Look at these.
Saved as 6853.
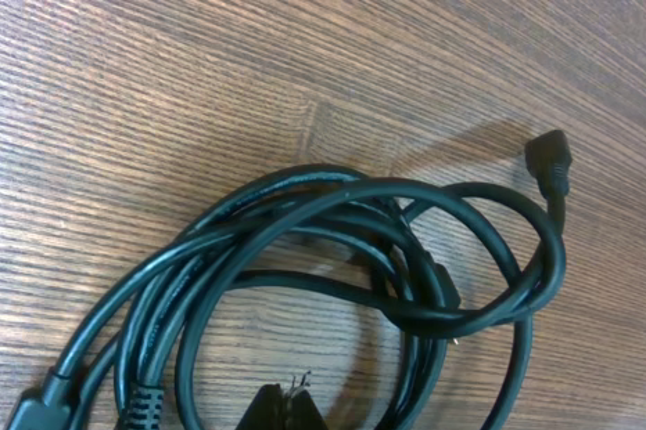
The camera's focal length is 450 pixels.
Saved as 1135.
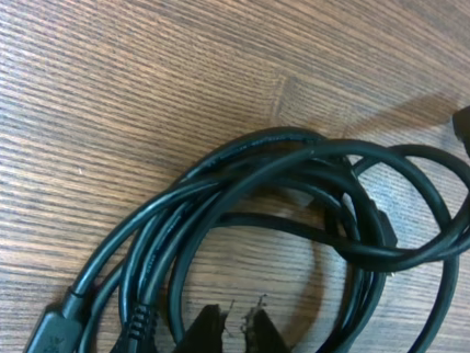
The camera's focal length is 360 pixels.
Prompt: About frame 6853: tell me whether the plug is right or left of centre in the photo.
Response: Right.

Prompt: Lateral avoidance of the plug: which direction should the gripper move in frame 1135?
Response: Right.

